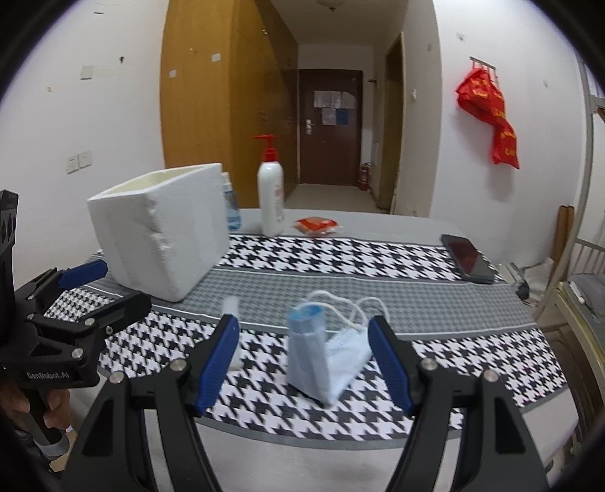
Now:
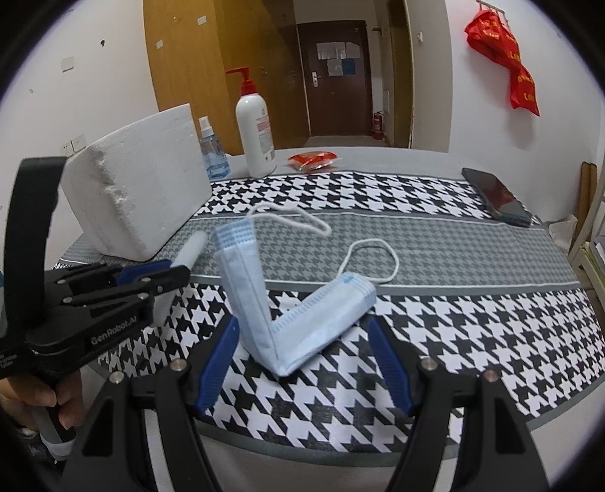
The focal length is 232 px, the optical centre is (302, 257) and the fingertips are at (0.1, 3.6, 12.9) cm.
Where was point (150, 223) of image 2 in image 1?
[186, 269]
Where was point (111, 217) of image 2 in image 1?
[151, 259]
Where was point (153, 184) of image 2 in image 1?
[190, 235]
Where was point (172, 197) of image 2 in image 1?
[202, 248]
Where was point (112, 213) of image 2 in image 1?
[153, 257]
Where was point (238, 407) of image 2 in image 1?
[256, 413]
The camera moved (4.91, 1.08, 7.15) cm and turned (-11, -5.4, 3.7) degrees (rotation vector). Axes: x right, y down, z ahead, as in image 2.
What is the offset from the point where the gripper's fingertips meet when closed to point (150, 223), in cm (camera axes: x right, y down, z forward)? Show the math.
Match in image 1: (186, 269)
Lens distortion: too large to triangulate
Estimated depth ≈ 23.6 cm
Right of the camera ≈ -18.5 cm
Down from the camera ≈ -4.2 cm
From the fingertips = (right, down, depth) - fingertips = (-18.5, -4.2, 23.6) - (0.1, 3.6, 12.9) = (-18.6, -7.8, 10.7) cm
Between the fingers? no
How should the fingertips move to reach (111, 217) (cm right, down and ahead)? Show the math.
Match in image 1: (151, 259)
Lens distortion: too large to triangulate
Estimated depth ≈ 19.8 cm
Right of the camera ≈ -22.3 cm
Down from the camera ≈ -4.7 cm
From the fingertips = (right, down, depth) - fingertips = (-22.3, -4.7, 19.8) - (0.1, 3.6, 12.9) = (-22.4, -8.3, 6.9) cm
Between the fingers? no
